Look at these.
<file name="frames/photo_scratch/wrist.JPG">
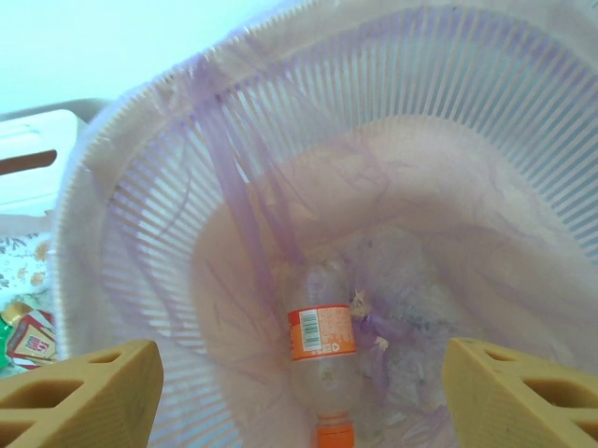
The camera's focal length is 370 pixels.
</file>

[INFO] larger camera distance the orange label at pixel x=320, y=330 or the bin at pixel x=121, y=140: the orange label
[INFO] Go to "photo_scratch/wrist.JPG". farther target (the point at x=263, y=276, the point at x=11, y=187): the point at x=11, y=187
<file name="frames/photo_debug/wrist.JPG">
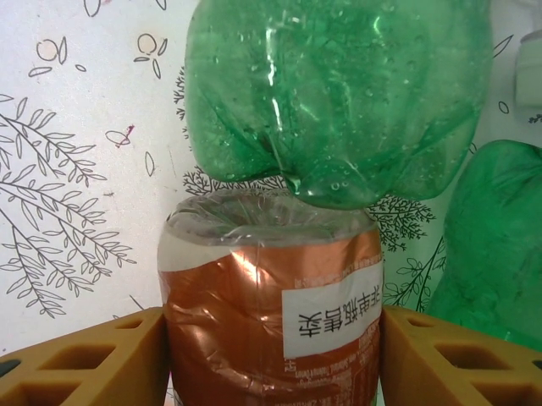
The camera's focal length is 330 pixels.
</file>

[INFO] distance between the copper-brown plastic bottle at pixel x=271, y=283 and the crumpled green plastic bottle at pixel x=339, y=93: 3.6 cm
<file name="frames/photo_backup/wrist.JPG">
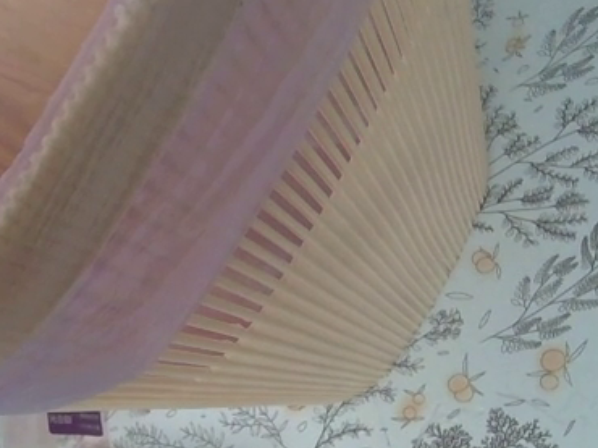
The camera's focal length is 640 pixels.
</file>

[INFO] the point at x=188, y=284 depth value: 13.5 cm
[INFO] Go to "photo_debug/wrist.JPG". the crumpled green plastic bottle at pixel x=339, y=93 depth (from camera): 5.4 cm
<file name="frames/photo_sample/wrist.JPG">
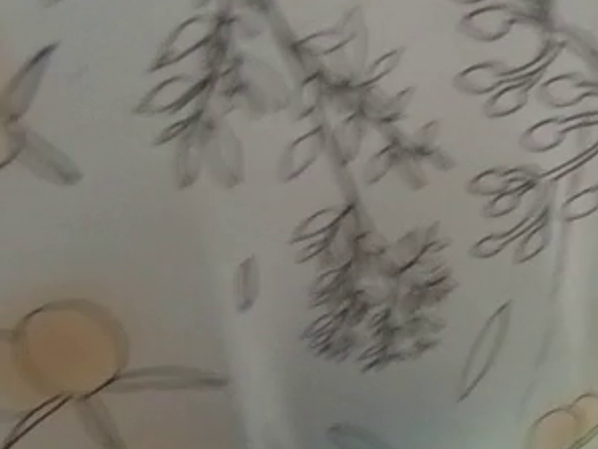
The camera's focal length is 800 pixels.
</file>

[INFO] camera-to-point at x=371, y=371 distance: 9.3 cm
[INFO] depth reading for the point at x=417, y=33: 7.6 cm
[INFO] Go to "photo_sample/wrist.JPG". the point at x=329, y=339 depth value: 8.9 cm
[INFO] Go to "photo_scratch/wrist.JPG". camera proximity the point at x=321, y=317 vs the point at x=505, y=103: the point at x=505, y=103
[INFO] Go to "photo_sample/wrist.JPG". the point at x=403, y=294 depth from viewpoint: 8.9 cm
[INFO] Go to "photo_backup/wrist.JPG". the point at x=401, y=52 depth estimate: 18.2 cm
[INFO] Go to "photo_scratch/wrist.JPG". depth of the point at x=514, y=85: 19.4 cm
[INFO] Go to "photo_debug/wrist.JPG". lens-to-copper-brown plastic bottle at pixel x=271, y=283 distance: 6.3 cm
